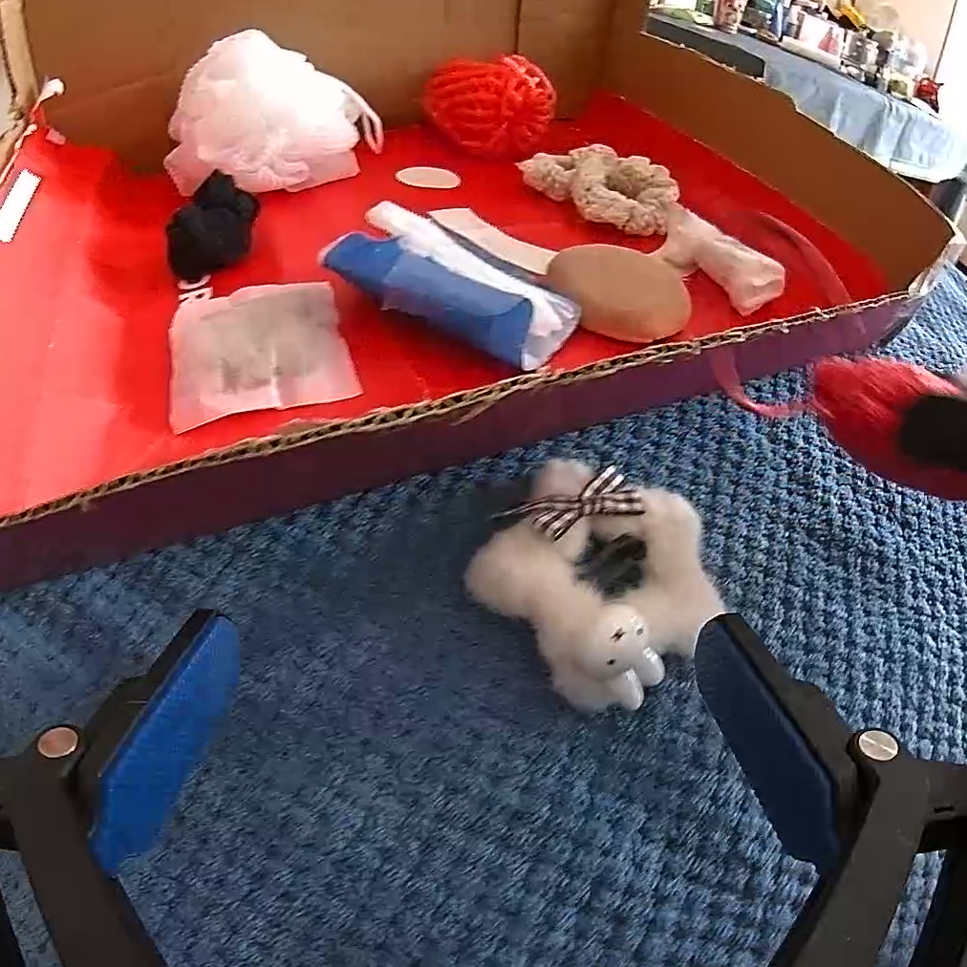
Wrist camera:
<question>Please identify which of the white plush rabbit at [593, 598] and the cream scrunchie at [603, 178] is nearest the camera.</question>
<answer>That's the white plush rabbit.</answer>
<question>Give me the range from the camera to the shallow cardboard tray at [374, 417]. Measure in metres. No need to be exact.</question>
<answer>The depth is 0.11m.</answer>
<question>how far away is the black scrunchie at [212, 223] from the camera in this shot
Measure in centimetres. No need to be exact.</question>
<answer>The depth is 19cm.</answer>
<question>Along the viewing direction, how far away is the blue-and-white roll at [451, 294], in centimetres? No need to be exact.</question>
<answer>About 17cm from the camera.</answer>
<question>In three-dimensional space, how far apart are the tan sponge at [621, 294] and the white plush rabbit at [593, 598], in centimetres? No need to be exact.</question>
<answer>Around 12cm.</answer>
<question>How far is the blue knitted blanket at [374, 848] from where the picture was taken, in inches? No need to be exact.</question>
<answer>The blue knitted blanket at [374, 848] sits about 4in away.</answer>
